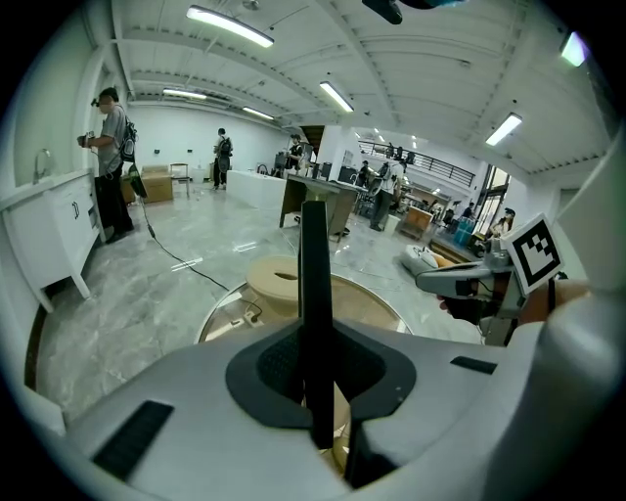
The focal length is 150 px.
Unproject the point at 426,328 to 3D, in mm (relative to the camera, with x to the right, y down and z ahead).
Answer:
(975, 706, 1002)

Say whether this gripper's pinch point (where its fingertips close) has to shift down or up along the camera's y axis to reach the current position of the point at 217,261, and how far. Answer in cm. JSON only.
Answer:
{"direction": "down", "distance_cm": 7.6}

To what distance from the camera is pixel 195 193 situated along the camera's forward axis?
9.445ft

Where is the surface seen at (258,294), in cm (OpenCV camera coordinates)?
(-12.8, 10.9, 32.0)

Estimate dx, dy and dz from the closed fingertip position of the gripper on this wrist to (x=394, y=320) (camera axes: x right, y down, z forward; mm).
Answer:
(282, 212, 353)

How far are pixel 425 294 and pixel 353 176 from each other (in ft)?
13.018

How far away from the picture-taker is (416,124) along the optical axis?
2739mm

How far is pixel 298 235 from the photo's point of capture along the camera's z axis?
2021 millimetres

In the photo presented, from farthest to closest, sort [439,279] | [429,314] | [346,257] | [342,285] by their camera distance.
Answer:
[346,257], [429,314], [342,285], [439,279]

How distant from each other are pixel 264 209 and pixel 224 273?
188.4 cm

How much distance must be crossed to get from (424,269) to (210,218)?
9.556 ft

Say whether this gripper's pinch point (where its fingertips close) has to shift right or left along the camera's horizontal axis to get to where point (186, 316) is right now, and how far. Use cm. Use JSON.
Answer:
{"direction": "left", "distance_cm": 75.5}

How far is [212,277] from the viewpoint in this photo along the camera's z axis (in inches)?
38.86

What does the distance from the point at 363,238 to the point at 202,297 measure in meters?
2.468

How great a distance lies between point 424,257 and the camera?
1530 mm

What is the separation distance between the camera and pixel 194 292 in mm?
818

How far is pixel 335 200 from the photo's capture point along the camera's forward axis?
1.553 metres

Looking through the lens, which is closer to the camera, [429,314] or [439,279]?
[439,279]

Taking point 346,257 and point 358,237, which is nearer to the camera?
point 346,257

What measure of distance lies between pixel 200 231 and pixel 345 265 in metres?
1.757

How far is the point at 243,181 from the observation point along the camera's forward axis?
275.8cm

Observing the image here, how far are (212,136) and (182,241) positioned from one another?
5.015 m

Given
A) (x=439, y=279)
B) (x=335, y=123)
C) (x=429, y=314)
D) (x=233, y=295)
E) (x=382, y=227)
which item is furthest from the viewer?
(x=335, y=123)

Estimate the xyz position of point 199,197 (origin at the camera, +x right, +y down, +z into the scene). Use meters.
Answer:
(-2.493, -1.079, 2.646)

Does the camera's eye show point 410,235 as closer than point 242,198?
No

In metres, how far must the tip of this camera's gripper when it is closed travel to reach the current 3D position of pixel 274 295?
0.234

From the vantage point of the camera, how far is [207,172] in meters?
4.344
